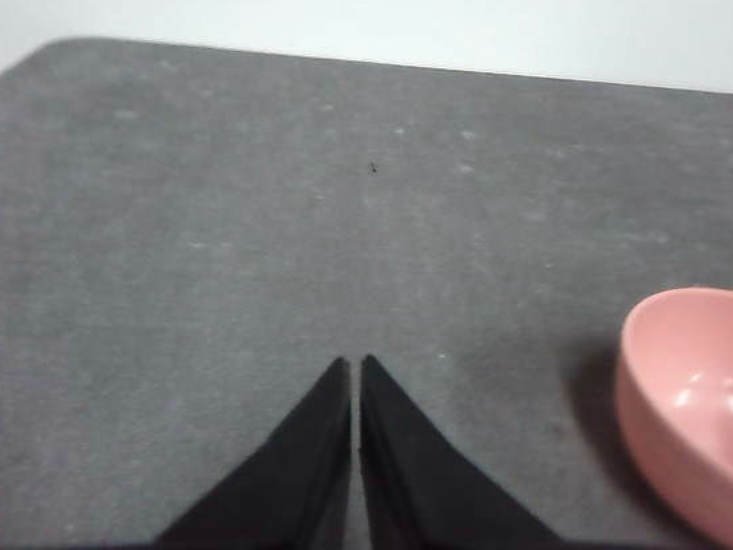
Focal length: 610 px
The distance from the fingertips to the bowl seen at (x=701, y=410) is twenty-four centimetres.
